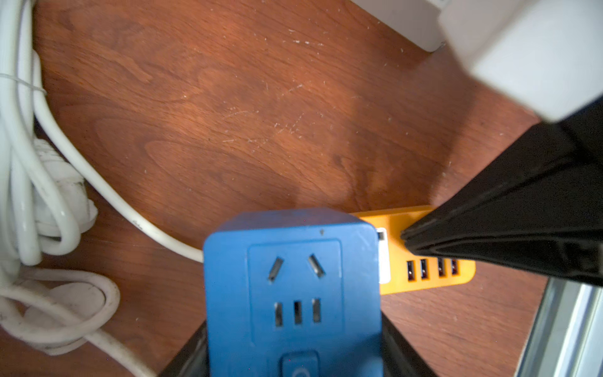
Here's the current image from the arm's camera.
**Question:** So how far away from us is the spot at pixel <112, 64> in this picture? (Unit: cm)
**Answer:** About 15.5 cm from the camera.

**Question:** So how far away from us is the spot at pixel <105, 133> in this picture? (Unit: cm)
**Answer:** That's 15.4 cm.

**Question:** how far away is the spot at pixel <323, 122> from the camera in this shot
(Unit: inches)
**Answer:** Estimated at 6.6 in.

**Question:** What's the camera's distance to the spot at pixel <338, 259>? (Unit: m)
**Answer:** I'd estimate 0.072 m.

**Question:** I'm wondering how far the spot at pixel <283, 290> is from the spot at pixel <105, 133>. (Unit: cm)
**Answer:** It's about 17.5 cm.

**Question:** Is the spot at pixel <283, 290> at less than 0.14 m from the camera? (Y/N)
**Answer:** Y.

